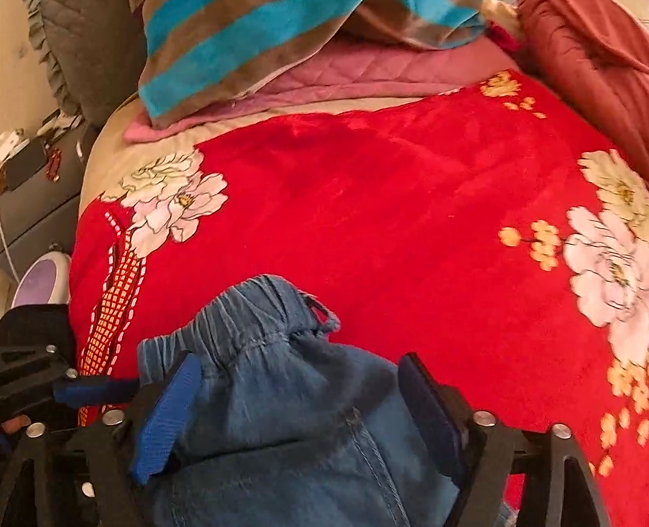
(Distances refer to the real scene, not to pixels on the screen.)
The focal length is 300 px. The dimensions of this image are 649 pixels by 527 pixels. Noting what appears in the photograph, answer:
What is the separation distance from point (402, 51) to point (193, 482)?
50.8cm

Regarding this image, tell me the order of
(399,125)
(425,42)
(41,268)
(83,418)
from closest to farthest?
(83,418) → (399,125) → (425,42) → (41,268)

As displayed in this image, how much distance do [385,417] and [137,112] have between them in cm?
51.1

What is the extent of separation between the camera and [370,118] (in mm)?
288

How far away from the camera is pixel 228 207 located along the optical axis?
0.773 ft

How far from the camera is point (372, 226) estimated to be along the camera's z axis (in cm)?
21.3

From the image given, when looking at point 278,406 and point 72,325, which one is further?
point 72,325

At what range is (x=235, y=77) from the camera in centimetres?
29.9

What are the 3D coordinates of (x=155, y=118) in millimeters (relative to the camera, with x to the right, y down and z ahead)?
(-220, -198, 322)

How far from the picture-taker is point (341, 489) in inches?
4.07

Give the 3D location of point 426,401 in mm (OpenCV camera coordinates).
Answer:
(35, 45, 89)

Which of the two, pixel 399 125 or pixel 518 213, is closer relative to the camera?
pixel 518 213

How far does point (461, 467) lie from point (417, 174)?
222 millimetres

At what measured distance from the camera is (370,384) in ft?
0.374

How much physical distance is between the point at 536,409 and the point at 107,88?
30.33 inches

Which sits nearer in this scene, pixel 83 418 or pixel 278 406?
pixel 278 406

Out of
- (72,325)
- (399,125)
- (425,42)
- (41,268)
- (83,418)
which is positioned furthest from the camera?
(41,268)

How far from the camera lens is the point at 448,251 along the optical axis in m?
0.198

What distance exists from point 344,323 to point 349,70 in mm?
359

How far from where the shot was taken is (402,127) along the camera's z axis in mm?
282

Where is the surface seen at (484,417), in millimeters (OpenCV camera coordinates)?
(49, 45, 72)

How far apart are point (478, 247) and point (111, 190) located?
0.357 m

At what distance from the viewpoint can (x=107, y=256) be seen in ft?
0.691
